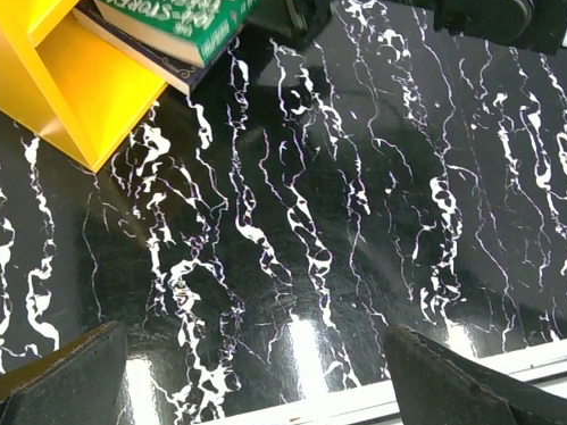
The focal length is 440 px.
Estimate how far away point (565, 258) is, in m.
0.49
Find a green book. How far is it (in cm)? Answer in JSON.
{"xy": [189, 27], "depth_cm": 40.2}
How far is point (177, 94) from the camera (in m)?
0.48
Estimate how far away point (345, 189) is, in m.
0.48
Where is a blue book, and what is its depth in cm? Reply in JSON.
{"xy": [178, 73], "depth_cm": 44.7}
